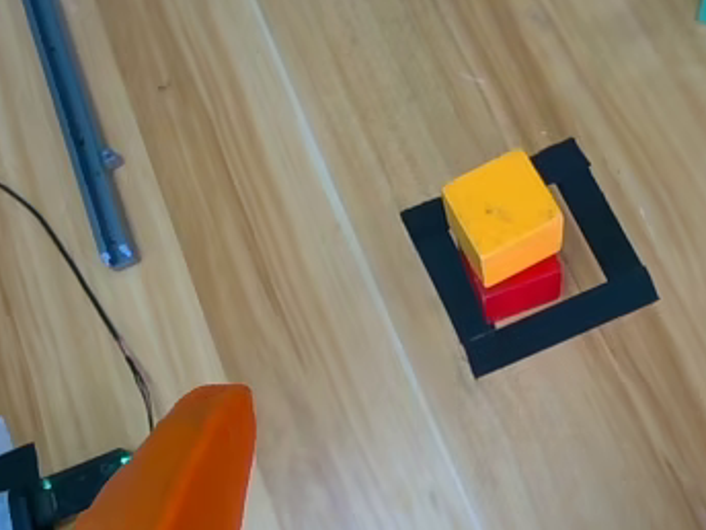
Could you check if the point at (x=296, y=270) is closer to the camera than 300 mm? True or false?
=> False
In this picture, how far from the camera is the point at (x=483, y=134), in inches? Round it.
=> 18
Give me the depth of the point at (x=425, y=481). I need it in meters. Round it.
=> 0.39
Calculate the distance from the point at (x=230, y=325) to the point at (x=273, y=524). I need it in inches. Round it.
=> 4
